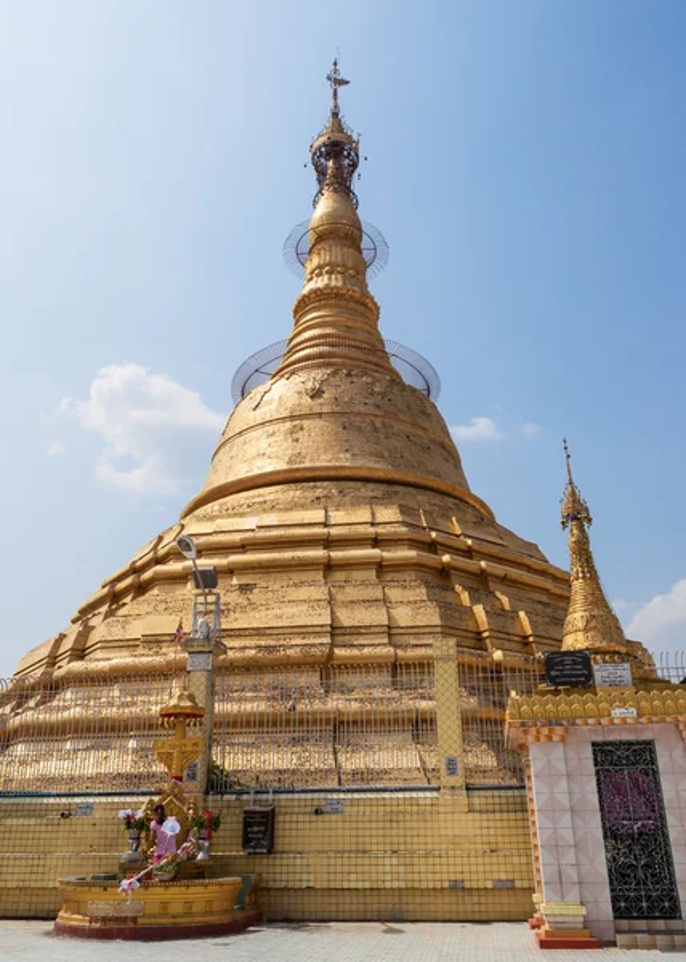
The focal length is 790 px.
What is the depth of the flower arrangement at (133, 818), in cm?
940.6
